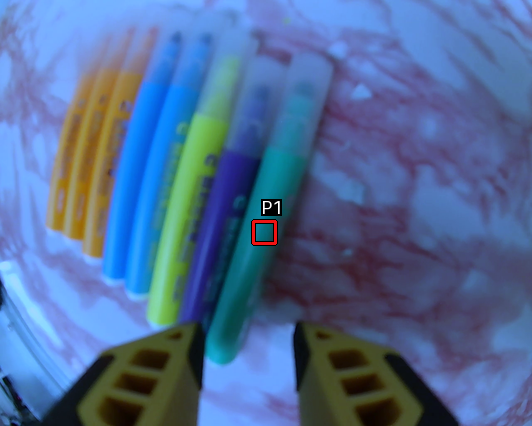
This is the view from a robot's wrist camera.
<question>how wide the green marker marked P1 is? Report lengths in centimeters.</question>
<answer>1.5 cm</answer>
